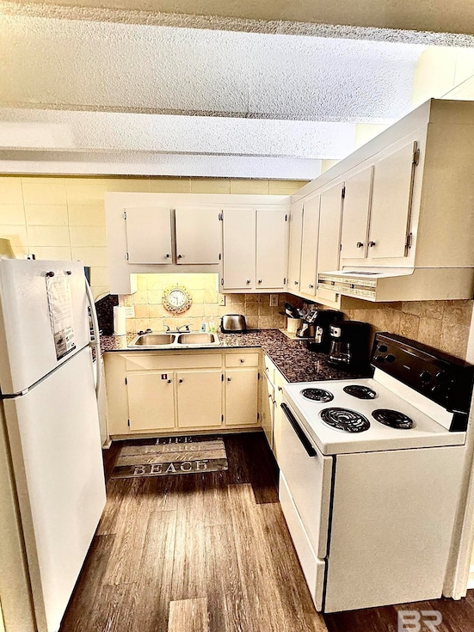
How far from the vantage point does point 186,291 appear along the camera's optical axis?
319 cm

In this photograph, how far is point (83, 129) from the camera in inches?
78.6

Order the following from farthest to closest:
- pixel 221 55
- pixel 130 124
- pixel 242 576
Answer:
pixel 130 124 → pixel 242 576 → pixel 221 55

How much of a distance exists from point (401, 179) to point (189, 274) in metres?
2.21

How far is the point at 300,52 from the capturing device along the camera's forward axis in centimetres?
139

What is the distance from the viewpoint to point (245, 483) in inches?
90.3

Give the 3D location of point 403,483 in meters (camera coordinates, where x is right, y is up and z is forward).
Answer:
(0.76, -0.77, 1.40)

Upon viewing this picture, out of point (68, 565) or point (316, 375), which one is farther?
point (316, 375)

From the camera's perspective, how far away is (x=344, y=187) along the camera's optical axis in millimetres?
1905

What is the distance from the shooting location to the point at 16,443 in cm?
110

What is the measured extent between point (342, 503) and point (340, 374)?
92 centimetres

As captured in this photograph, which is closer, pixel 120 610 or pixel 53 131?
pixel 120 610

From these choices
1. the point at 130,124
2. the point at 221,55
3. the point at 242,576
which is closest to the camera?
the point at 221,55

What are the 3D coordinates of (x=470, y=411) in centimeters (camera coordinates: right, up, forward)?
(106, -44, 140)

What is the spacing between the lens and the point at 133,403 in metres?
2.69

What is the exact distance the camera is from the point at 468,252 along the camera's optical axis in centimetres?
134

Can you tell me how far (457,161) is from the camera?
1256 mm

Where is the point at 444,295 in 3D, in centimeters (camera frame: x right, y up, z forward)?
(92, 9, 136)

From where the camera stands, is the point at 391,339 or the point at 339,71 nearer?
the point at 339,71

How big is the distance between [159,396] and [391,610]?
203cm

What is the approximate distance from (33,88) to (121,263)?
155 cm

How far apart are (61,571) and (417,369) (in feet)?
6.46

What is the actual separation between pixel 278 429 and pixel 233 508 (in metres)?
0.63
